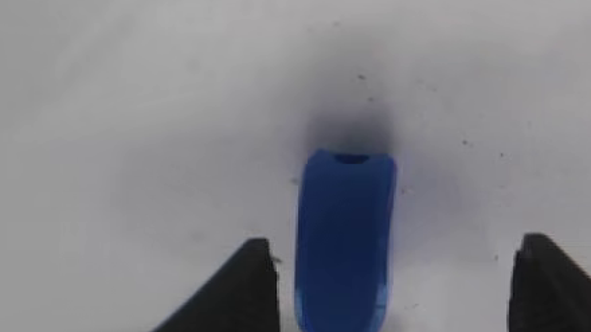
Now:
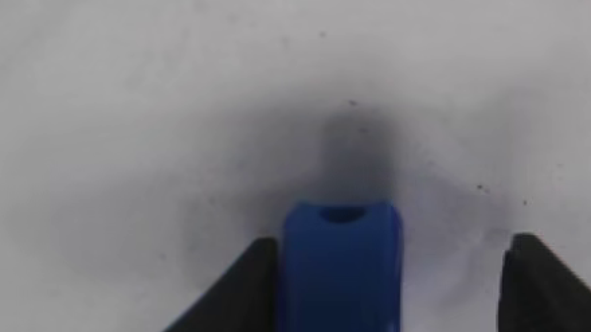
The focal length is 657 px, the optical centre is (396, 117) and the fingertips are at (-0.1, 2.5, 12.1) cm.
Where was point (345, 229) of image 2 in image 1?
[352, 168]
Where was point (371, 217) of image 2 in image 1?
[372, 161]
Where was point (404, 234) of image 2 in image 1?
[398, 175]
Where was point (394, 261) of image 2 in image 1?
[387, 194]
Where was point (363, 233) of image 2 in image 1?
[365, 173]
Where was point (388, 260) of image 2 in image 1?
[383, 193]
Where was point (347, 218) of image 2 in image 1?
[354, 161]
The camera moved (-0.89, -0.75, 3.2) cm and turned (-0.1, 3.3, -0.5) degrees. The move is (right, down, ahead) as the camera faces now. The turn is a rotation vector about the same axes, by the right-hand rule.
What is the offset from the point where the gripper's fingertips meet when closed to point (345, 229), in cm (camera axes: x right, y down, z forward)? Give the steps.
In image 1: (352, 168)
Lens distortion: small
Without the rotation = (352, 168) rotated by (0.1, -3.3, 0.5) degrees = (313, 167)
Parallax in y = 167 - 229 = -62 px
Pixels from centre = 167 - 117 = 50 px
Depth = (focal length · move down - pixels from centre · move ahead) / parallax = (657 · (-0.75) - 50 · 3.2) / (-62) = (-492.75 - 160) / (-62) = -652.75 / (-62) = 10.5 cm
Right of the camera = (x - centre x) · depth / focal length = (345 - 396) · 10.5 / 657 = -0.8 cm
Down from the camera = (y - centre y) · depth / focal length = (229 - 117) · 10.5 / 657 = 1.8 cm
From the fingertips = (right, down, depth) - fingertips = (-0.8, 1.8, 10.5) - (-0.1, 2.5, 12.1) = (-0.7, -0.7, -1.6) cm
Between the fingers? maybe
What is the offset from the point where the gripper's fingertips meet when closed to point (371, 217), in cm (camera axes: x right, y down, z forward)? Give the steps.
In image 1: (372, 161)
Lens distortion: small
Without the rotation = (372, 161) rotated by (0.1, -3.3, 0.5) degrees = (334, 160)
Parallax in y = 160 - 217 = -57 px
Pixels from centre = 160 - 117 = 43 px
Depth = (focal length · move down - pixels from centre · move ahead) / parallax = (657 · (-0.75) - 43 · 3.2) / (-57) = (-492.75 - 137.6) / (-57) = -630.35 / (-57) = 11.1 cm
Right of the camera = (x - centre x) · depth / focal length = (371 - 396) · 11.1 / 657 = -0.4 cm
Down from the camera = (y - centre y) · depth / focal length = (217 - 117) · 11.1 / 657 = 1.7 cm
From the fingertips = (right, down, depth) - fingertips = (-0.4, 1.7, 11.1) - (-0.1, 2.5, 12.1) = (-0.3, -0.8, -1.0) cm
Between the fingers? maybe
